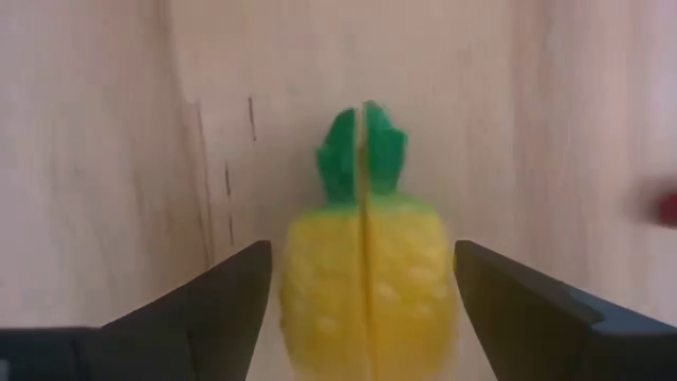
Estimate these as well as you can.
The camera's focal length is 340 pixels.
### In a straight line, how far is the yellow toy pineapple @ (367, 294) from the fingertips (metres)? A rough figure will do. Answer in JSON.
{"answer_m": 0.03}

